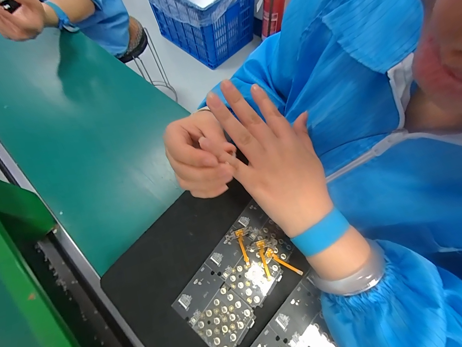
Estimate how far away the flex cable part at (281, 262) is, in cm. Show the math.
Edge pixels: (266, 251), (303, 273)
Real size ≈ 5.0 cm
Apparent size = √((303 - 266)² + (273 - 251)²) = 43 px
Focal length ≈ 200 px
Distance = focal length × real size / apparent size = 200 × 5.0 / 43 = 23.3 cm
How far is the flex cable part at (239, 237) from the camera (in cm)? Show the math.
Edge pixels: (248, 227), (248, 266)
Real size ≈ 4.9 cm
Apparent size = 266 - 227 = 39 px
Distance = focal length × real size / apparent size = 200 × 4.9 / 39 = 25.1 cm
